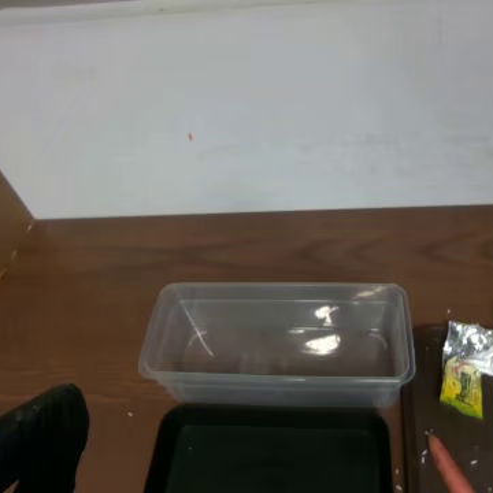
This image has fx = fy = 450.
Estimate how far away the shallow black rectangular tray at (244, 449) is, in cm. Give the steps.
Actual size ≈ 27.9 cm
Edges: (155, 448), (389, 448)
Size in the image = 389 - 155 = 234 px
Depth = focal length * actual size / size in the image = 450 * 27.9 / 234 = 53.7 cm
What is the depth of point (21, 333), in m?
0.684
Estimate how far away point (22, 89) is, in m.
0.645
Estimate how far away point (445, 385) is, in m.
0.547
